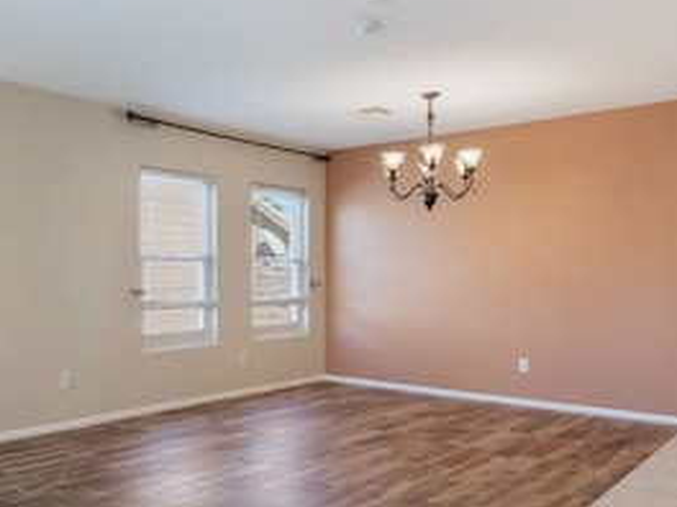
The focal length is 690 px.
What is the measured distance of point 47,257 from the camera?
15.5ft

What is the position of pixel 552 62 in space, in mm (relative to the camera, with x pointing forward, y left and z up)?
(4717, -1254, 1163)

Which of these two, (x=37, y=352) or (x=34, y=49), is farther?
(x=37, y=352)

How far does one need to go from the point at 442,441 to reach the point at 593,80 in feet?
8.77

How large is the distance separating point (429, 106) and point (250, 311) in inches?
97.6

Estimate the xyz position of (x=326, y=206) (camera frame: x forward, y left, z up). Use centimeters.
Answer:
(765, 19, 50)

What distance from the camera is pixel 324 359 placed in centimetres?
764

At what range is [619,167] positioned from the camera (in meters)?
6.13

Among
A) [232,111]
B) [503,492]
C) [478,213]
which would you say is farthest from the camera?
[478,213]

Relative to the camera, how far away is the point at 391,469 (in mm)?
4168

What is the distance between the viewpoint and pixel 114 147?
17.3ft

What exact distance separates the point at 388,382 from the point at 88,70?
4353 millimetres

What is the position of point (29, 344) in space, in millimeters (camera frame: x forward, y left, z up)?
(4564, 2203, -646)

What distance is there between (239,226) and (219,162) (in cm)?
64

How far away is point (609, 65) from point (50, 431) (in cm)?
446

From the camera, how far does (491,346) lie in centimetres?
665

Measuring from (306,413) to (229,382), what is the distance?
101 centimetres

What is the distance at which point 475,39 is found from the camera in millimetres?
4149

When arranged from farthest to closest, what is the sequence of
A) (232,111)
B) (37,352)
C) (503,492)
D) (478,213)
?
(478,213)
(232,111)
(37,352)
(503,492)

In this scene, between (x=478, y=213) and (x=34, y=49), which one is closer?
(x=34, y=49)

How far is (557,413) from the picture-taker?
6.14 meters

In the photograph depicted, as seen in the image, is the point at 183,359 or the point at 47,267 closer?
the point at 47,267

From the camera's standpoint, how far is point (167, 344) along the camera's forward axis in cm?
580
